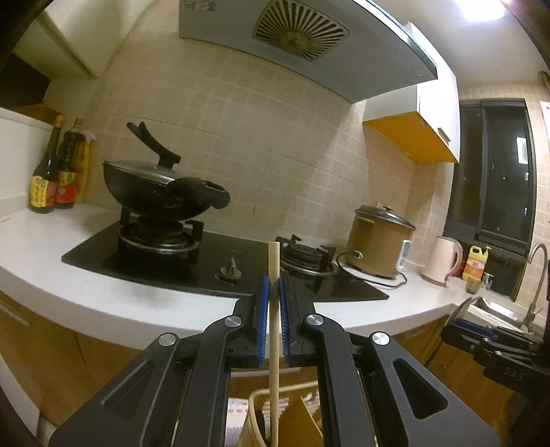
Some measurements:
From the camera's viewpoint, the closer of point [194, 128] and point [283, 281] is point [283, 281].
From the camera's viewpoint, the closer of point [420, 189] and point [343, 154] is point [343, 154].
From the camera's viewpoint, the closer of point [298, 53] and point [242, 292] is point [242, 292].
